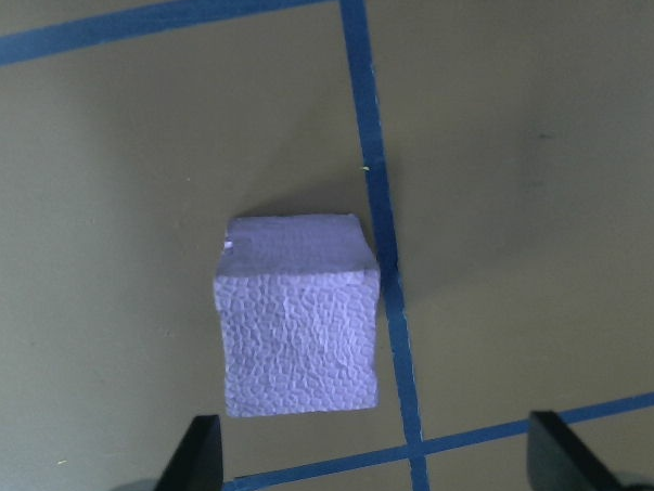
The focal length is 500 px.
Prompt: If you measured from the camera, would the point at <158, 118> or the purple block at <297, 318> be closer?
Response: purple block at <297, 318>

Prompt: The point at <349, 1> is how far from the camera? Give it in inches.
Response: 7.8

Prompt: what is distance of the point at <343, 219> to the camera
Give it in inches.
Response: 8.8

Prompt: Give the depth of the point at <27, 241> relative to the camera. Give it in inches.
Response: 8.9

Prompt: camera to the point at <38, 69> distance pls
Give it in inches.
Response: 7.9

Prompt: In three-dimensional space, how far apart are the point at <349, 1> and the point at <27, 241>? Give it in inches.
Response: 6.8

